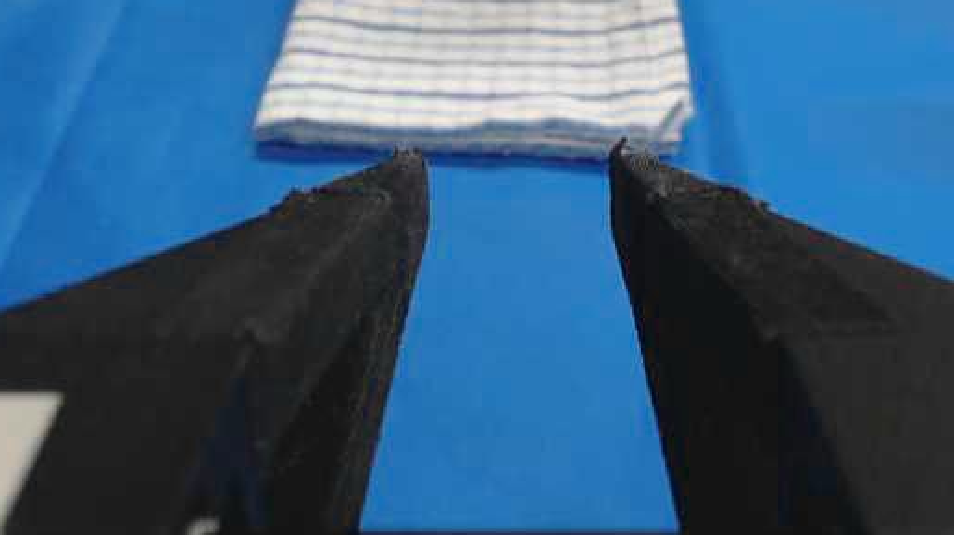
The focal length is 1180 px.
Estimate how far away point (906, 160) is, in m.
0.508
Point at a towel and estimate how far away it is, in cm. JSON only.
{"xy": [406, 52], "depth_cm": 54.7}
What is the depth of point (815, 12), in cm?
59.8
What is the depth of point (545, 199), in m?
0.488
